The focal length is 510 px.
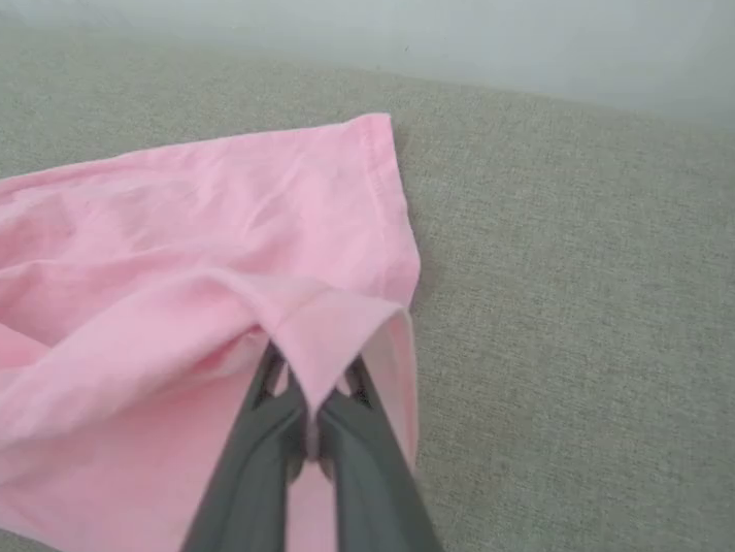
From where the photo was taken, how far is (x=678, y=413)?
0.703 ft

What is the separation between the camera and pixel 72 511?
178mm

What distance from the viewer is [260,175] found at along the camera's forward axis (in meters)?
0.279

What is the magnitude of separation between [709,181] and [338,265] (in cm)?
20.4

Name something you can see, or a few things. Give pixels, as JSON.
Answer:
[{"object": "garment", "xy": [122, 306]}]

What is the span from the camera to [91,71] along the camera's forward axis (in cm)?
36.0

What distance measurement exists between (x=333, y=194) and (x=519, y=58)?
258mm

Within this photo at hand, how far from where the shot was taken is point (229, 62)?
0.364 m

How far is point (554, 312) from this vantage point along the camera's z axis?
23.7cm

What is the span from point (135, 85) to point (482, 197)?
254 millimetres

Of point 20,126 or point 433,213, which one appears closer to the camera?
point 433,213

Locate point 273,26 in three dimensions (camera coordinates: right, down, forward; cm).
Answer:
(-9.0, -24.1, 47.8)

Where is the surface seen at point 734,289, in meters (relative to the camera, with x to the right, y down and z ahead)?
(0.166, 0.006, 0.245)

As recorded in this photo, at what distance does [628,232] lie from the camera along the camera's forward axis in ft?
0.860

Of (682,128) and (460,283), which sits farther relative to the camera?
(682,128)

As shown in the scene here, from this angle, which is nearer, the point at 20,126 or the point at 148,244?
the point at 148,244

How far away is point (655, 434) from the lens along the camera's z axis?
0.687ft

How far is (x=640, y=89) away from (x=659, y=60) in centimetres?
2.8
